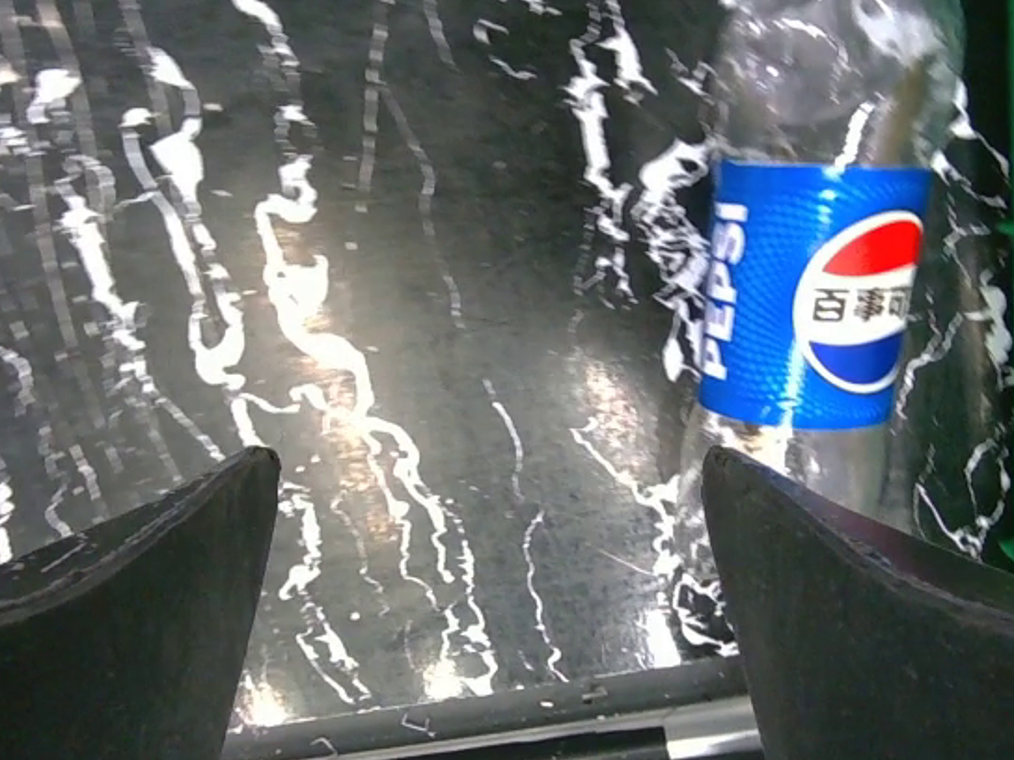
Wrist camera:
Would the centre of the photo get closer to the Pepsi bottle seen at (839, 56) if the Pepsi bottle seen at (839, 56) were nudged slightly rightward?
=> no
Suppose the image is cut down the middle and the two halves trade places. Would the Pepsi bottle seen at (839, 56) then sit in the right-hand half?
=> no
